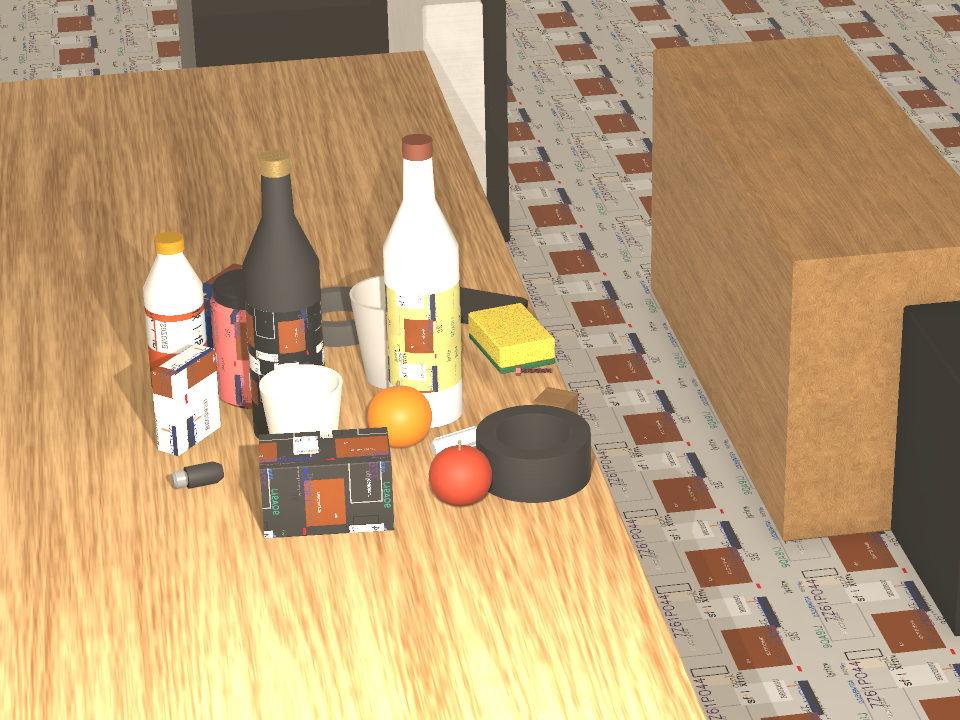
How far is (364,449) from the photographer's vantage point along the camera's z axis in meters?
2.457

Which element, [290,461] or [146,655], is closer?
[146,655]

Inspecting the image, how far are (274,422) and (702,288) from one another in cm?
176.9

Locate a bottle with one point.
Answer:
(172, 302)

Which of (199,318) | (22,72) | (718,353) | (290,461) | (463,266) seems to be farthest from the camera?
(22,72)

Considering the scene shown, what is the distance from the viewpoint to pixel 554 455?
249.5 centimetres

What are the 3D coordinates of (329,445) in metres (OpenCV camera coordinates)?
(-0.143, 0.081, 2.466)

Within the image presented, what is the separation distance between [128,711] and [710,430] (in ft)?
6.743

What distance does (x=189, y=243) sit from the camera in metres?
3.076

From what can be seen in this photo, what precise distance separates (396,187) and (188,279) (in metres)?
0.611

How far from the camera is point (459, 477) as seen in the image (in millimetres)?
2475

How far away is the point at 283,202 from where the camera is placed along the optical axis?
8.298 ft

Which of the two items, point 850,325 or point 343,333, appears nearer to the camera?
point 343,333

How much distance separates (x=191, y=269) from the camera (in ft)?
8.726

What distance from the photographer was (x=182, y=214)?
124.16 inches

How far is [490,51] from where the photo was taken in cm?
463.8

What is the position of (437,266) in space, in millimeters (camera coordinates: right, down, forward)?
(-42, -93, 2575)

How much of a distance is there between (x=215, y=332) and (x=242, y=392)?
0.224 feet
